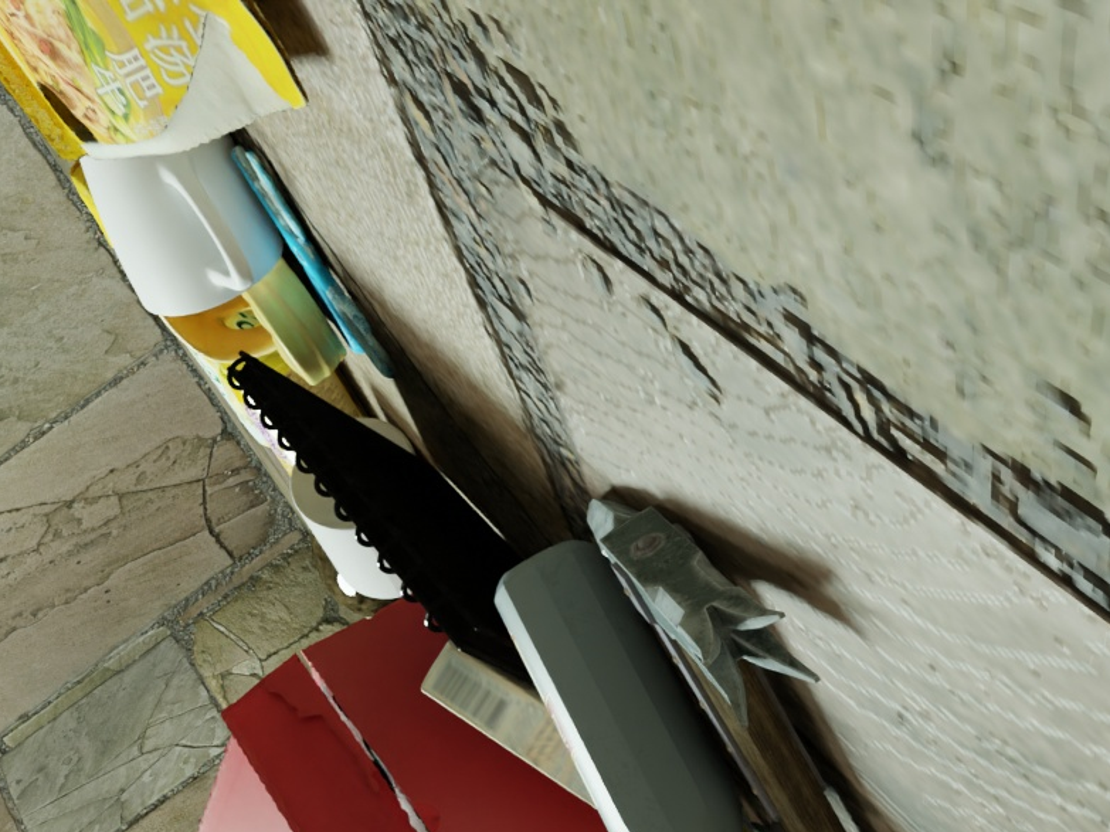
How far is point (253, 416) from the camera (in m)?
0.818
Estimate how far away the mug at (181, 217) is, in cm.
64.4
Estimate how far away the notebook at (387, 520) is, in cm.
62.3
